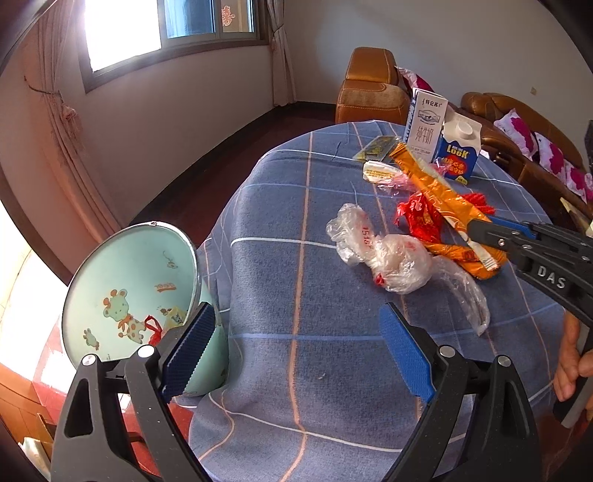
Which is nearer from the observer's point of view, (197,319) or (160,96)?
(197,319)

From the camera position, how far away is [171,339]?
2.93 inches

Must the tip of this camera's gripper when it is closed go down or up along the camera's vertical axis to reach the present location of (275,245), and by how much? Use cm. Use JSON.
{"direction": "up", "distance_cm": 3.3}

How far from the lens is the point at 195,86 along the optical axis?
113.5 centimetres

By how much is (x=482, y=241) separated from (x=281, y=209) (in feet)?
0.662

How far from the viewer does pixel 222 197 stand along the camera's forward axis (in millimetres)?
1332

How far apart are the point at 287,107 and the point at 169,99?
1.643m

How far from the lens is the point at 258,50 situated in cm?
155.7

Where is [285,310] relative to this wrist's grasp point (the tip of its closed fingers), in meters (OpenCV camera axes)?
(-0.008, 0.016, 0.040)

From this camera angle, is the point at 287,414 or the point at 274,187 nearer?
the point at 287,414

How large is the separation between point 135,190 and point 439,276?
134.4 cm

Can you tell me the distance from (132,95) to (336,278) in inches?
50.75

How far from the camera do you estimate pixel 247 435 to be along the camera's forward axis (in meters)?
0.160

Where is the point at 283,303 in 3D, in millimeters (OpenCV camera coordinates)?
(-11, 47, 175)

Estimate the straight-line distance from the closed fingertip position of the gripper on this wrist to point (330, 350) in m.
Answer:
0.051

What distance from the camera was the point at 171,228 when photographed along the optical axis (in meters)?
0.253

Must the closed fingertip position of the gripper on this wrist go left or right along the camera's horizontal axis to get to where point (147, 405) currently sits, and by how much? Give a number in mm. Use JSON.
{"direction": "left", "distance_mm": 42}

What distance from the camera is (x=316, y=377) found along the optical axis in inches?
5.36

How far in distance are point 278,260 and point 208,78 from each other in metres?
1.646

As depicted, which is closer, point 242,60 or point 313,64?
point 242,60

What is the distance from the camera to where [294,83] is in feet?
6.859

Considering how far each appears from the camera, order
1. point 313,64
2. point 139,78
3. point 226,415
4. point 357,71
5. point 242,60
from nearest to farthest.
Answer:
point 226,415 < point 139,78 < point 357,71 < point 242,60 < point 313,64

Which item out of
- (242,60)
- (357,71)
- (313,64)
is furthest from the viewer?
(313,64)

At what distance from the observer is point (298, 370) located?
0.141 metres

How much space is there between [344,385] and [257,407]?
0.079 m

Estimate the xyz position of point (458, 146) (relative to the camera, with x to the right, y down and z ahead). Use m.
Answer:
(0.262, -0.157, 0.277)

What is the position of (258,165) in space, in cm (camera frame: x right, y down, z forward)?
(-5.7, -11.6, 32.4)
